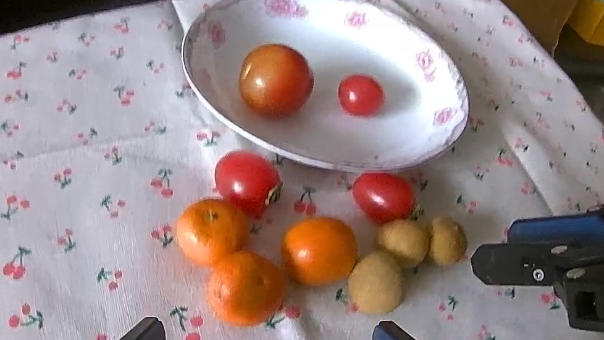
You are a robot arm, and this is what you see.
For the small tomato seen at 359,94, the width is 2.9 centimeters.
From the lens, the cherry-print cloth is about 23.3 centimeters away.
